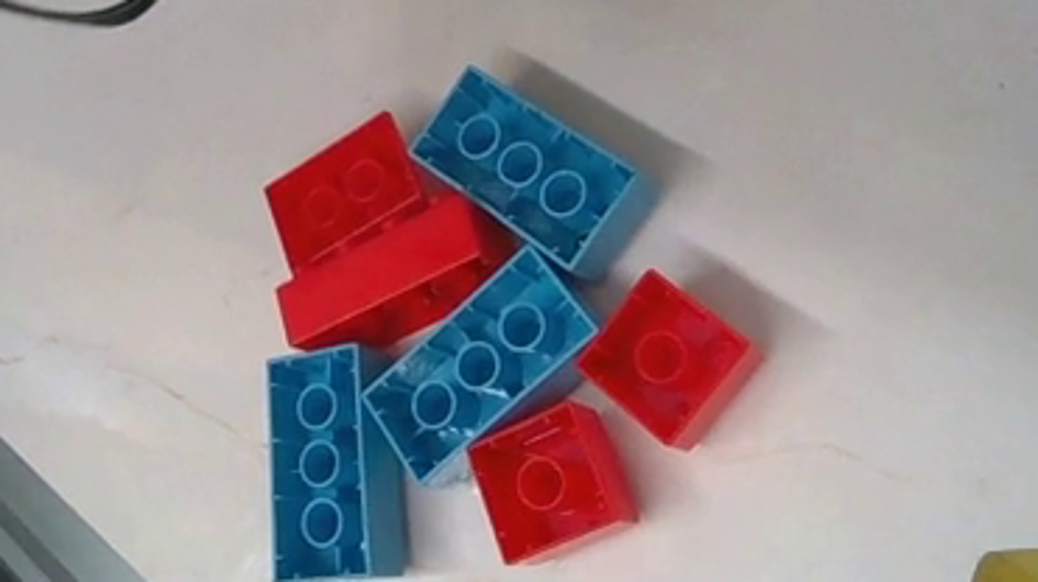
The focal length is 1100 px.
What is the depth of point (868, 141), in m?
0.28
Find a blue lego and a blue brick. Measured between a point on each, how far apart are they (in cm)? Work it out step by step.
Blue lego: at (334, 468), depth ≈ 31.3 cm
Blue brick: at (496, 362), depth ≈ 28.9 cm
Offset in the image plane ≈ 5.5 cm
Depth offset = 31.3 − 28.9 = 2.4 cm
Straight-line distance = √(offset in the image plane² + depth offset²) = √(5.5² + 2.4²) = 6.0 cm
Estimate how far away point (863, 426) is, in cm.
26.2
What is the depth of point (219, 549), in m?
0.34
